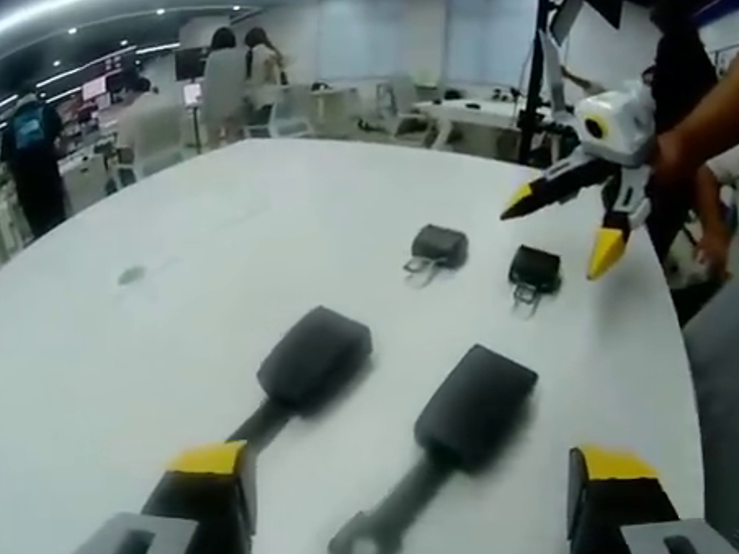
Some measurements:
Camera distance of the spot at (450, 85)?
~391.4 cm.
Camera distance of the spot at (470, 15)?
~334.0 cm.
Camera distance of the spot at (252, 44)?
~296.2 cm.
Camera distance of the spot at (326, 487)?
~17.1 cm.
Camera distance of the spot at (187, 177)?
~76.0 cm.
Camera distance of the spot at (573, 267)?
~35.2 cm.
